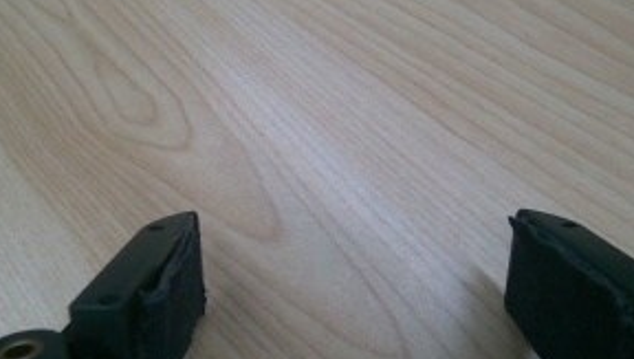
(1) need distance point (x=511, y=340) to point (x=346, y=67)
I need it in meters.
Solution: 0.088m.
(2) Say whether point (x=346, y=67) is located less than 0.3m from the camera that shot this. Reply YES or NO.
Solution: YES.
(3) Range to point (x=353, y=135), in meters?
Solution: 0.131m.
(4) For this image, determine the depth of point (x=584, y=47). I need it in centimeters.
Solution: 15.1cm.
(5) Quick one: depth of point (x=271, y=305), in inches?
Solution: 4.1in.
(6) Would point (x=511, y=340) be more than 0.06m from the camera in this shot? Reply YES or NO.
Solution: YES.
